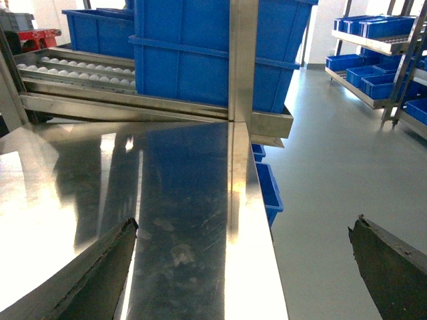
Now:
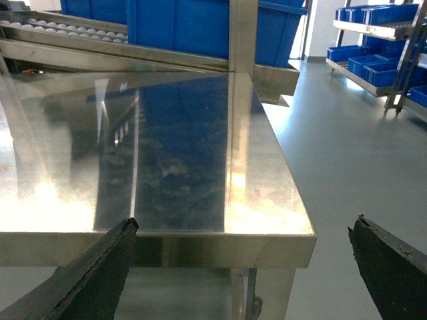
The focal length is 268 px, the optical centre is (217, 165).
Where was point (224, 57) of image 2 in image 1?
[224, 105]
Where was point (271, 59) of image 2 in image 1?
[267, 106]
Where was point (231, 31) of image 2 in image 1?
[230, 87]
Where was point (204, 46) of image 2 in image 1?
[206, 94]
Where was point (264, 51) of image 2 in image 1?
[261, 99]
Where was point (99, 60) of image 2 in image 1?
[110, 111]
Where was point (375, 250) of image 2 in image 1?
on the gripper
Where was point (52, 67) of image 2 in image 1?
[67, 117]
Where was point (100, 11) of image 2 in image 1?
[107, 46]
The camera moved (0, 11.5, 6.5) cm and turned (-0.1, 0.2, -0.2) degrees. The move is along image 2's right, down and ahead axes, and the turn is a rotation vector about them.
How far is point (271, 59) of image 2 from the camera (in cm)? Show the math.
Match in image 1: (267, 106)
Lens distortion: small
Without the rotation = (267, 106) rotated by (0.1, -0.2, 0.2) degrees = (266, 106)
Shift in y = 106 - 59 = 47 px
Pixels from centre = 106 - 165 = -59 px
Depth = (focal length × move down - pixels from centre × move ahead) / shift = (268 × 11.5 - (-59) × 6.5) / 47 = (3082 - (-383.5)) / 47 = 3465.5 / 47 = 73.7 cm
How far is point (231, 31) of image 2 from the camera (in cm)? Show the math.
Match in image 1: (230, 87)
Lens distortion: small
Without the rotation = (230, 87) rotated by (0.1, -0.2, 0.2) degrees = (229, 87)
Shift in y = 87 - 31 = 56 px
Pixels from centre = 87 - 165 = -78 px
Depth = (focal length × move down - pixels from centre × move ahead) / shift = (268 × 11.5 - (-78) × 6.5) / 56 = (3082 - (-507)) / 56 = 3589 / 56 = 64.1 cm
